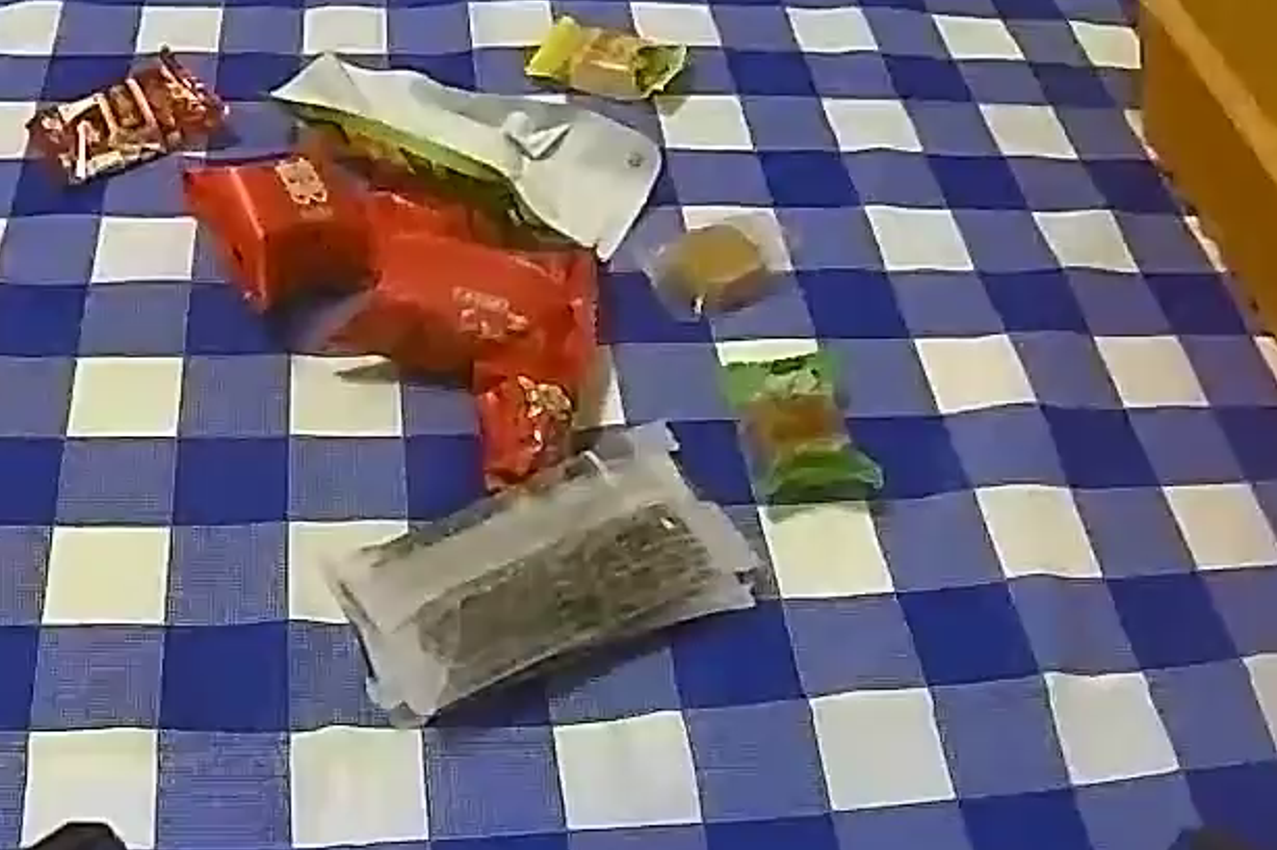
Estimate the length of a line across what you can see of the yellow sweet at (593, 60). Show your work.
Actual size ≈ 4.8 cm
Edge pixels: (530, 47), (680, 80)
Apparent size = √((680 − 530)² + (80 − 47)²) = 154 px
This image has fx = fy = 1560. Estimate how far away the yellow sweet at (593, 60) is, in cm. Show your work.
Depth = focal length × actual size / apparent size = 1560 × 4.8 / 154 = 48.6 cm
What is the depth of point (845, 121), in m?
0.479
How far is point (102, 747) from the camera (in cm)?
30.2
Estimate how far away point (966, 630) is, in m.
0.350
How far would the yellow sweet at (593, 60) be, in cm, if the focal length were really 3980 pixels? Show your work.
Depth = focal length × actual size / apparent size = 3980 × 4.8 / 154 = 124.1 cm
